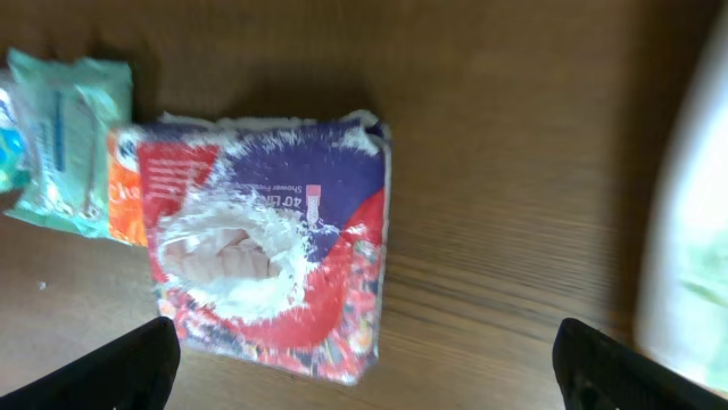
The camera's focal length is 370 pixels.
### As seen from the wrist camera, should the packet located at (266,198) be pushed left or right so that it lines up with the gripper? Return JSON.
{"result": "right"}

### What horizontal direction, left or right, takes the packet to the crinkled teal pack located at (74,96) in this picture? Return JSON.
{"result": "left"}

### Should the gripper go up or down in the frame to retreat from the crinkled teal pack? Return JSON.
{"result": "down"}

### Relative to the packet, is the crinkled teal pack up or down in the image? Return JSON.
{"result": "up"}

